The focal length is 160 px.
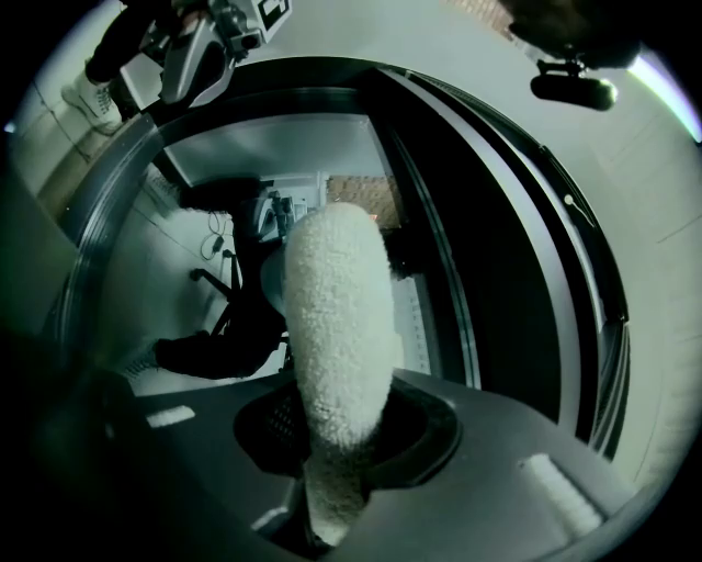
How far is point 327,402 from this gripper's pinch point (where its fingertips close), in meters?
0.055

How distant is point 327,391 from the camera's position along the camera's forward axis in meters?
0.052

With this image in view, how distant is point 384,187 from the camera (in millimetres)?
2052

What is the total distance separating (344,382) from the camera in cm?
5.3

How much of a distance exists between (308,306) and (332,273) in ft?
0.043

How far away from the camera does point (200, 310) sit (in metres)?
0.570

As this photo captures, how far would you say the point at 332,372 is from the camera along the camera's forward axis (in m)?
0.053

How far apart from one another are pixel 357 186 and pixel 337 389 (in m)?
2.311

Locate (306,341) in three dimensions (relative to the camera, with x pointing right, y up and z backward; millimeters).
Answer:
(-15, -22, -53)

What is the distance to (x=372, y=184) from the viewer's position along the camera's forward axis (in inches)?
78.88

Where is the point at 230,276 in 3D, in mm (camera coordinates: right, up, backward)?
(-694, 14, -840)

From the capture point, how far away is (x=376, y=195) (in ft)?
7.149

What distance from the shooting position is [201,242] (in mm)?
607

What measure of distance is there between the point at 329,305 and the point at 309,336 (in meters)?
0.013

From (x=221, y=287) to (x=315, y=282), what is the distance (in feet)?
2.923

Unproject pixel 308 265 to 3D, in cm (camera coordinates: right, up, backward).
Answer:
(-1.4, 0.4, -5.2)

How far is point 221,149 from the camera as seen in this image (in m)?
0.366

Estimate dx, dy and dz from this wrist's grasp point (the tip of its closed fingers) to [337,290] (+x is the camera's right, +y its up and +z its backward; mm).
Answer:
(3, 49, 55)

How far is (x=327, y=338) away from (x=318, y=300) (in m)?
0.013

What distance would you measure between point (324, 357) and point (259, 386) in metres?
0.035
